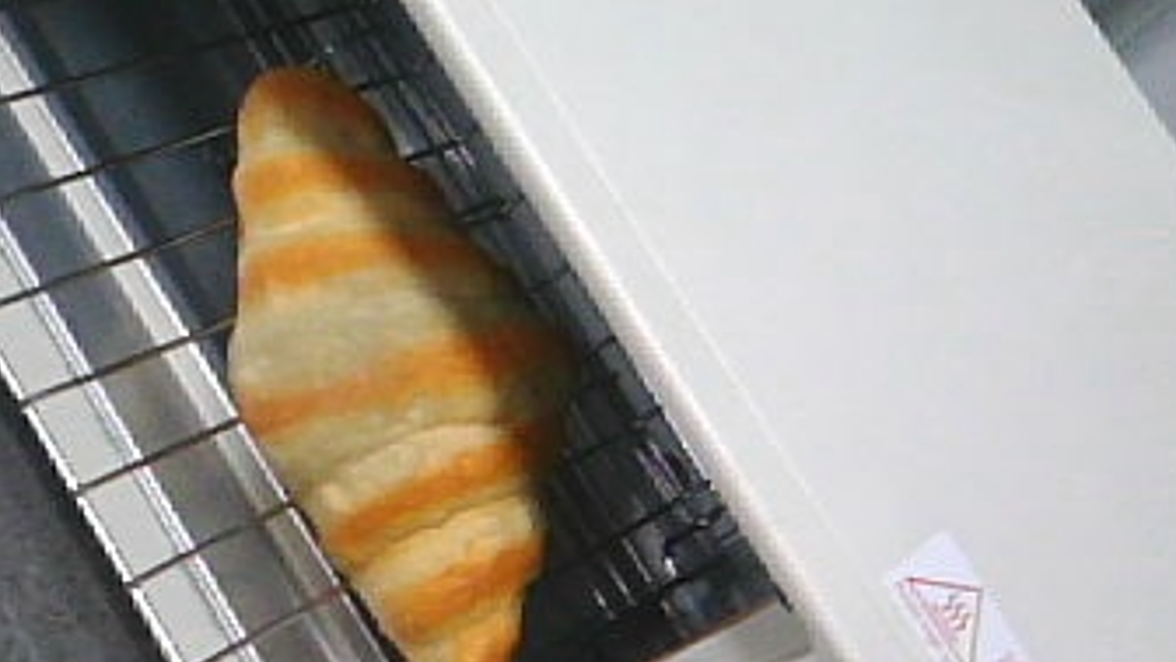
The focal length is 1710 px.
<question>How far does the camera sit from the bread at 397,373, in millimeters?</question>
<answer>Its depth is about 384 mm.</answer>
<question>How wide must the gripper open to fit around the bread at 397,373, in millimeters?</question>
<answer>Somewhere near 68 mm.</answer>
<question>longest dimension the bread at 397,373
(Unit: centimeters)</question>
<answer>It's about 12 cm long.</answer>
